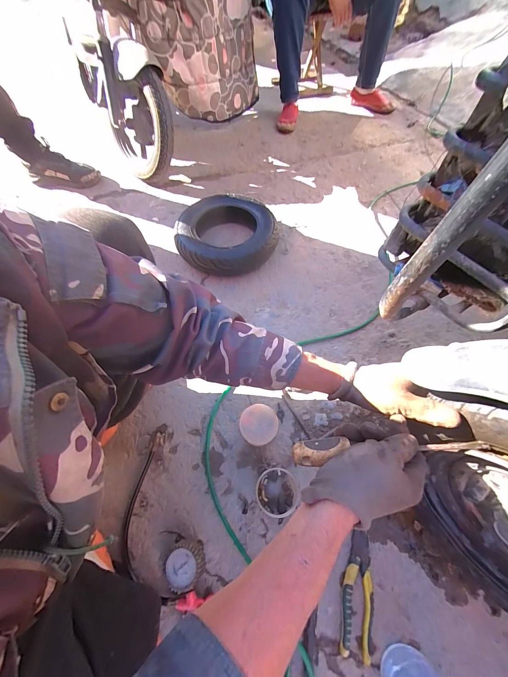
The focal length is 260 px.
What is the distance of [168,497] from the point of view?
547mm

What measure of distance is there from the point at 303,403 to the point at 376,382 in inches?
12.53

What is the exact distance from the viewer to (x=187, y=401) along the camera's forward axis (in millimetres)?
642

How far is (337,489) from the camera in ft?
0.808

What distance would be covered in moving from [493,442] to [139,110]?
123.1 cm

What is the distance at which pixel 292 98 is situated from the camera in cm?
112.5

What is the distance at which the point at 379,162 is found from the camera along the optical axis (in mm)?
1084

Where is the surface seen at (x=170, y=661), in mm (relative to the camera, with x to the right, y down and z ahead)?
(-65, 249, 201)

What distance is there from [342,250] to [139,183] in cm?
84.5

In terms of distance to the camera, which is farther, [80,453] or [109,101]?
[109,101]

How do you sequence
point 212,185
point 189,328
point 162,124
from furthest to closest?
1. point 212,185
2. point 162,124
3. point 189,328

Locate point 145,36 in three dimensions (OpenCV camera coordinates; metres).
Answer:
(-0.332, -0.924, 0.798)

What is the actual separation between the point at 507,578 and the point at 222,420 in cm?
50.9

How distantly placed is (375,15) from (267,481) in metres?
1.585

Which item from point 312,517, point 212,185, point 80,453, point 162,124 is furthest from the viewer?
point 212,185

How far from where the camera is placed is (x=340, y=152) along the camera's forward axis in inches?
44.12

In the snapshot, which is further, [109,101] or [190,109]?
[190,109]

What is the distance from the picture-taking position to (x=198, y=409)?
2.080 ft

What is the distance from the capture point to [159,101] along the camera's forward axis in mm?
809

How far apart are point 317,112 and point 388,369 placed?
4.727 ft

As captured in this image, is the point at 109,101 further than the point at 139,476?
Yes

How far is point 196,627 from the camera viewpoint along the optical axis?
21.8cm

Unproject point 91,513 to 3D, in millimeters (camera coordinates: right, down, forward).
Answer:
(-137, 148, 221)
